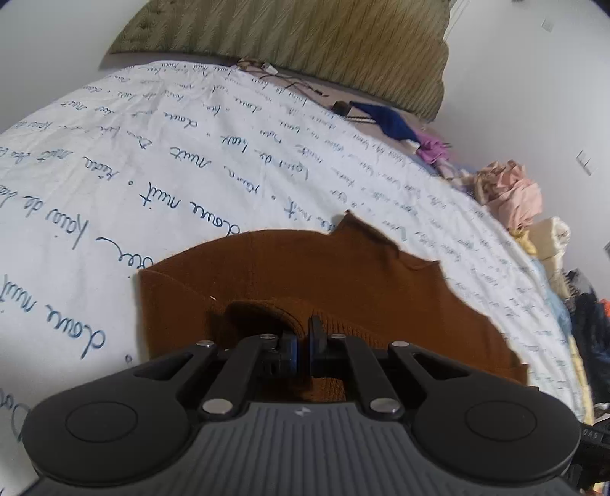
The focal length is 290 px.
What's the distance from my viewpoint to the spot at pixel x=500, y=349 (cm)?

30.8 cm

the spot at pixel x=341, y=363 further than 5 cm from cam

yep

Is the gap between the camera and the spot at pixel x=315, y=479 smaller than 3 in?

yep

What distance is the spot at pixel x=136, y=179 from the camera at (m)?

0.211 m

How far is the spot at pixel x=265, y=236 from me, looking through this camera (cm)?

24.1 cm

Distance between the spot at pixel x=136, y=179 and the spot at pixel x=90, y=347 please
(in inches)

5.8 in

